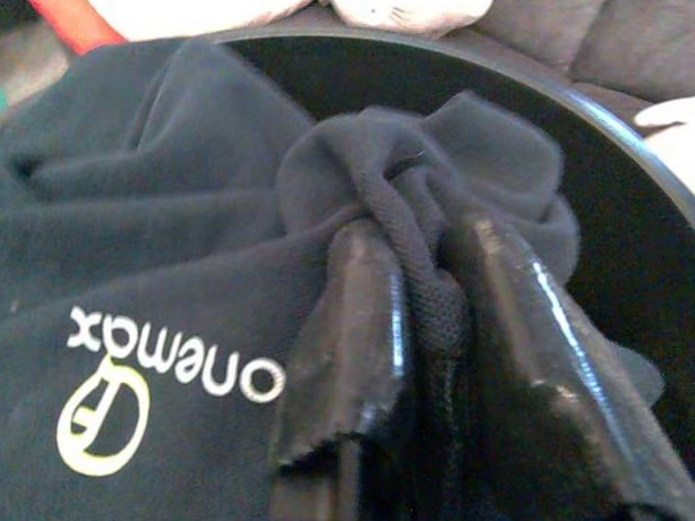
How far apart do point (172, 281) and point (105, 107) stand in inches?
3.24

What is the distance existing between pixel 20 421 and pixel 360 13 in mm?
710

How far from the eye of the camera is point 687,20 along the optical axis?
2.092 ft

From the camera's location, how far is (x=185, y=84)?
0.471 feet

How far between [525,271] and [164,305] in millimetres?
79

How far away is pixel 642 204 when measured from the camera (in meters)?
0.170

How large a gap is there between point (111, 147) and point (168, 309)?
0.222ft

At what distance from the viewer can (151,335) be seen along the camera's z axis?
0.105 meters

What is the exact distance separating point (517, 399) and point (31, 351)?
4.36 inches

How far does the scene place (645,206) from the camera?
169 mm

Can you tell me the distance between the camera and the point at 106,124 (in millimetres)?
148

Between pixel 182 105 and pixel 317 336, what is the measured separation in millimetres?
104

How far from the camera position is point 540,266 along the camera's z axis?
0.069 metres

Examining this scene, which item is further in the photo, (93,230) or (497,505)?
(93,230)

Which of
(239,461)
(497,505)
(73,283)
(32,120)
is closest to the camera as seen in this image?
(497,505)

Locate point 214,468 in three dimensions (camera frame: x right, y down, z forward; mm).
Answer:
(-26, 40, 90)

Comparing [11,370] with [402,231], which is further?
[11,370]

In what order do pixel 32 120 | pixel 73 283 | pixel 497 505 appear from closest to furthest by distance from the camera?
pixel 497 505, pixel 73 283, pixel 32 120

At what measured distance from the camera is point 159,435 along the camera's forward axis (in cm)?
9.6

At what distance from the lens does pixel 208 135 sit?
0.440 feet

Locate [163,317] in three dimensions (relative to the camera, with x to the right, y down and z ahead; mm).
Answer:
(-42, 13, 105)

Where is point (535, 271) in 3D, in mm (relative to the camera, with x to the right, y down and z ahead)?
(27, 2, 66)

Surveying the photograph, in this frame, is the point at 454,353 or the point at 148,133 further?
the point at 148,133
